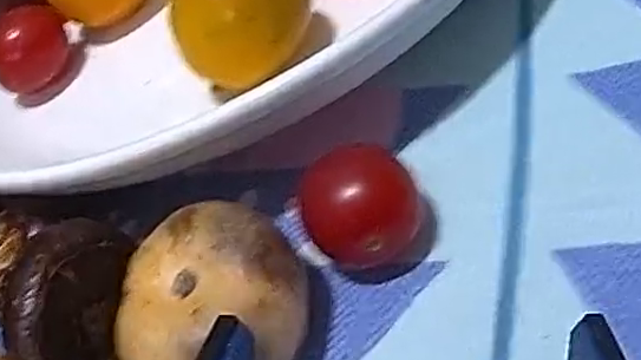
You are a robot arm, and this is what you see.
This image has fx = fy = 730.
Prompt: Is the width of the red tomato at (360, 202) greater than 4 centimetres?
Response: Nope.

Prompt: Tell me whether the red tomato at (360, 202) needs to go down or up in the image to reach the white oval plate at (130, 117).
Response: up

Prompt: Someone wants to drag the red tomato at (360, 202) to the white oval plate at (130, 117). Do they drag it right or left in the picture?
Response: left

